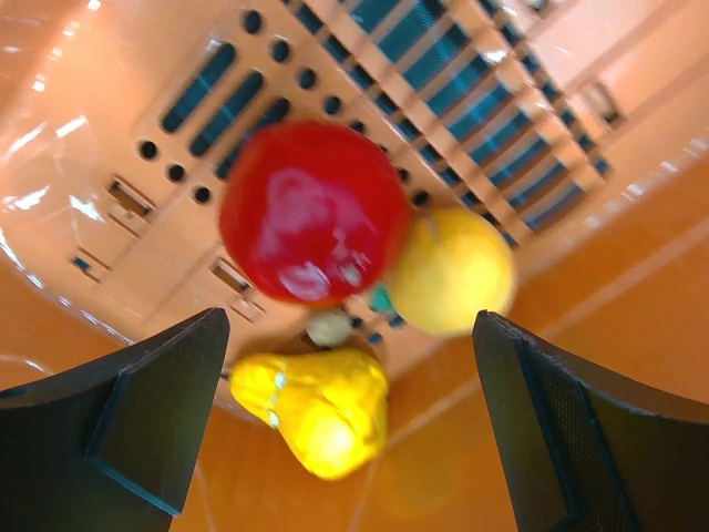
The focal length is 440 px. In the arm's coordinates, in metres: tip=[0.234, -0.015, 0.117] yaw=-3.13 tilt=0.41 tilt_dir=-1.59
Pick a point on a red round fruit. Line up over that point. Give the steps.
Red round fruit: pixel (316, 213)
Going straight down, the gripper lands at: (348, 298)
Offset right in the picture ≈ -0.011 m
Offset up in the picture ≈ 0.034 m
Picture right, in the arm's axes = (cos(yaw), sin(yaw)) = (cos(-3.13), sin(-3.13)) = (-1.000, -0.012)
Picture up, in the arm's axes = (-sin(yaw), cos(yaw)) = (0.012, -1.000)
Move = offset right × picture right + offset up × picture up = -0.011 × (-1.000, -0.012) + 0.034 × (0.012, -1.000) = (0.011, -0.034) m
Goal = tip + move = (0.234, -0.015) + (0.011, -0.034) = (0.245, -0.049) m
Distance to move = √(0.011² + (-0.034)²) = 0.036 m
Lined up before moving (within 0.02 m)? 0.036 ≥ 0.02, so no
